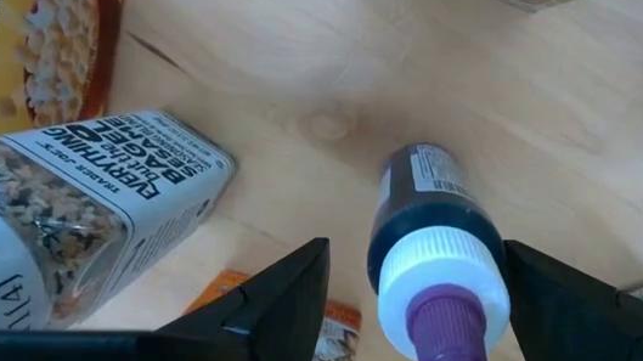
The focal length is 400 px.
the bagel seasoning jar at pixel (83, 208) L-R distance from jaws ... Left 8 cm
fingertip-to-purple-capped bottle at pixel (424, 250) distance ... 3 cm
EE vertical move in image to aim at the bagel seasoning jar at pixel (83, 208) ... Up
